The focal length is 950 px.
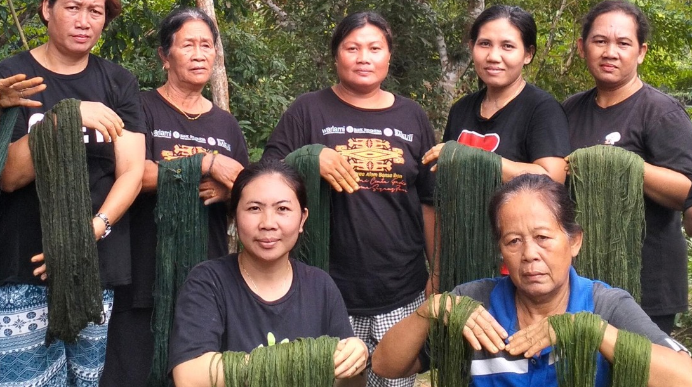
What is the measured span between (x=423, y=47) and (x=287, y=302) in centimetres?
560

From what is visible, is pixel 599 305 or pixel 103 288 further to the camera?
pixel 103 288

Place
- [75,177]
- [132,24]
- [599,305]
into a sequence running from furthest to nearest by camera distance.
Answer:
1. [132,24]
2. [75,177]
3. [599,305]

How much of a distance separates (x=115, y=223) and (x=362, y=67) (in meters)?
0.95

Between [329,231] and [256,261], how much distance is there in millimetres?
680

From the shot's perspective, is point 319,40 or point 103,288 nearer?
point 103,288

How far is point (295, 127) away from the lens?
323cm

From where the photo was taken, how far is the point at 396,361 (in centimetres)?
239

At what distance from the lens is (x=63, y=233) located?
2.83m

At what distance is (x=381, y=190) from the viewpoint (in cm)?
316

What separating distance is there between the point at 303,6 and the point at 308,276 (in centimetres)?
568

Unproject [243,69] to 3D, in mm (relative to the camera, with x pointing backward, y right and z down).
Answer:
(-7565, -816, -987)

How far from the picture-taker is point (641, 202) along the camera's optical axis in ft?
9.62

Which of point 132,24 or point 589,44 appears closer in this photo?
point 589,44

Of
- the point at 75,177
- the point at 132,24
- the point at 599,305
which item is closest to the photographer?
the point at 599,305

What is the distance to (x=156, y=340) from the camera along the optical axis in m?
3.06

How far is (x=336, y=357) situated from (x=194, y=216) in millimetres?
969

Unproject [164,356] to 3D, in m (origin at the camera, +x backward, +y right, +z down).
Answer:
(-3.05, -0.59, 0.53)

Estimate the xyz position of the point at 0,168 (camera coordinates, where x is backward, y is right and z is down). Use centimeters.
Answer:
(-275, -100, -7)

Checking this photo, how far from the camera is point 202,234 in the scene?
313cm

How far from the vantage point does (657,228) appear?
308 centimetres

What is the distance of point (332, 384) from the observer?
2.32 m

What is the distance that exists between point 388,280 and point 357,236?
182mm
